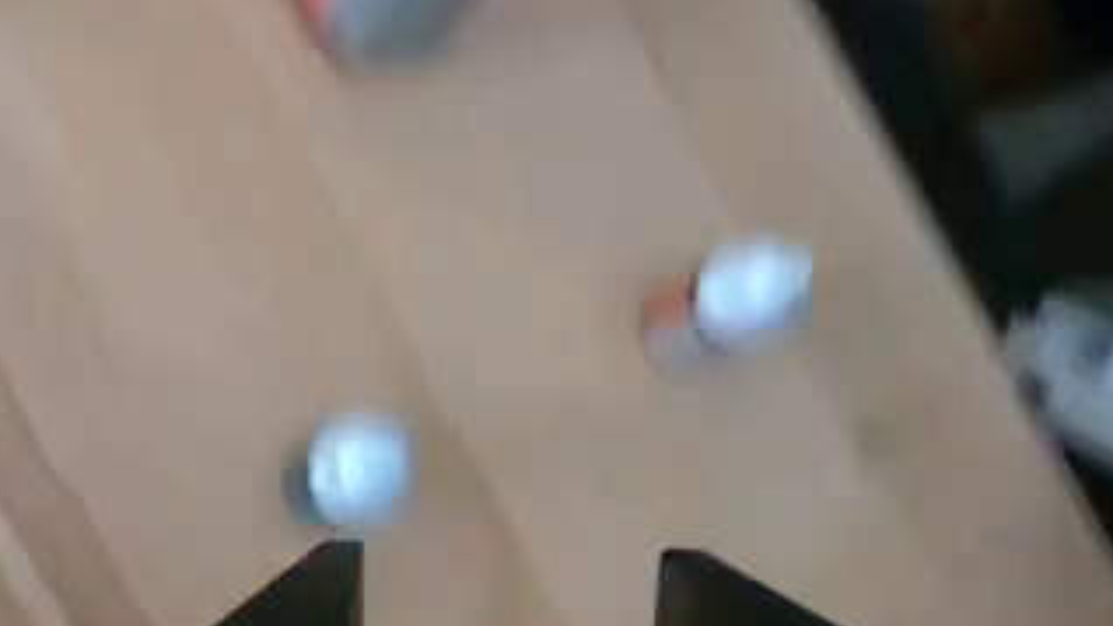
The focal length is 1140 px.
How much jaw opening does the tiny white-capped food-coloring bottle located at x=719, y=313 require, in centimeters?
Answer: 2.2 cm
